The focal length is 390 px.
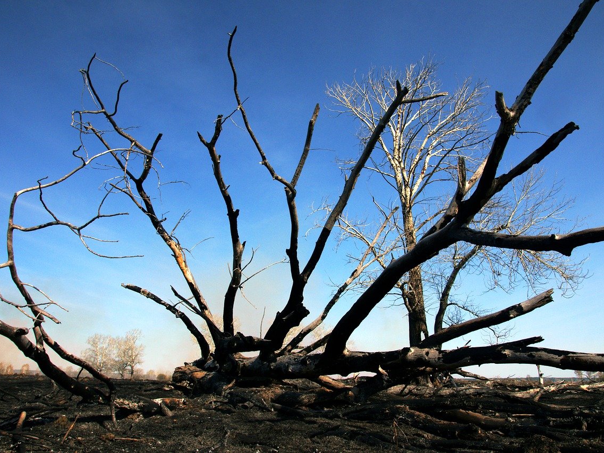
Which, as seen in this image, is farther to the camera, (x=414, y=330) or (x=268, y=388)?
(x=414, y=330)

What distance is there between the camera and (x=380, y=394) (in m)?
6.05

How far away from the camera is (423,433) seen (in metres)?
3.74

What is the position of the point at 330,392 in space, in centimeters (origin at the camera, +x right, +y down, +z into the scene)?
(37, 219, 515)

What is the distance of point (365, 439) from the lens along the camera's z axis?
3424 millimetres

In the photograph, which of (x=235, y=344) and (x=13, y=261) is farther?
(x=235, y=344)

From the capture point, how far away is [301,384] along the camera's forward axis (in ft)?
21.2

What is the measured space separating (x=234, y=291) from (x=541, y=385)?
4672mm

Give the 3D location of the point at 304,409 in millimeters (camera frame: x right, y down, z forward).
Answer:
(30, 2182, 4653)

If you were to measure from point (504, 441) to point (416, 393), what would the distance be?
270cm

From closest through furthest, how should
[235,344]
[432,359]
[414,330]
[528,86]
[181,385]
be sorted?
1. [528,86]
2. [432,359]
3. [235,344]
4. [181,385]
5. [414,330]

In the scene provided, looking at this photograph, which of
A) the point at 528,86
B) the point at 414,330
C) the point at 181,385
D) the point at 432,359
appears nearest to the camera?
the point at 528,86

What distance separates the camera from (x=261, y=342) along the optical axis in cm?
487

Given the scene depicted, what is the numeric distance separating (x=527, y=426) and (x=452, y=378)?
3.39 m

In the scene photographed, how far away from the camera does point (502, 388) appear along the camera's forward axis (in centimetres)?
660

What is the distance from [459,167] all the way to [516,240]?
82 cm

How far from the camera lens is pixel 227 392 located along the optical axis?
16.9ft

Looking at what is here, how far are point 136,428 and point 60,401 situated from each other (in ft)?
4.90

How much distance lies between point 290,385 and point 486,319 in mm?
2943

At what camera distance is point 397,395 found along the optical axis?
600 cm

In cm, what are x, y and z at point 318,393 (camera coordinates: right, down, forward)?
(21, 218, 511)

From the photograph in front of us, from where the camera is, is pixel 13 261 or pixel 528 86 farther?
pixel 13 261

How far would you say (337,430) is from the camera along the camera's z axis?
12.1 feet
